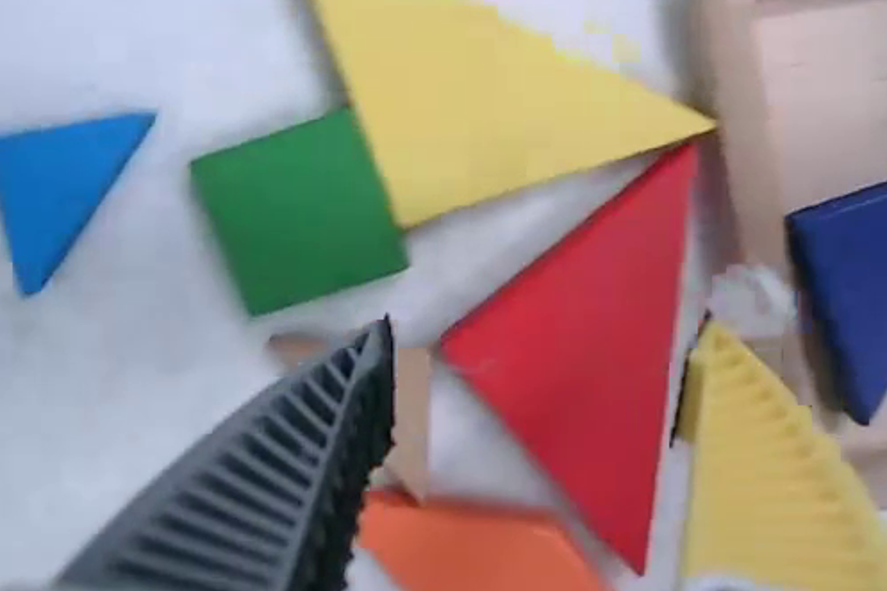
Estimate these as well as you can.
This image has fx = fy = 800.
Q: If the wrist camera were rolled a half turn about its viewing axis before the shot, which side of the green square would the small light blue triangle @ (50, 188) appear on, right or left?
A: right
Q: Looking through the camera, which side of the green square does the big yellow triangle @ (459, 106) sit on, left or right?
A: right
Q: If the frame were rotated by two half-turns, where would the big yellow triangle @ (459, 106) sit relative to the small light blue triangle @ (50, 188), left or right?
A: right
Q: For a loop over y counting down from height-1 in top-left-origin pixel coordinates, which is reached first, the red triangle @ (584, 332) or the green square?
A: the red triangle
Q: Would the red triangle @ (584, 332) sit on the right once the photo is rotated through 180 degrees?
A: no
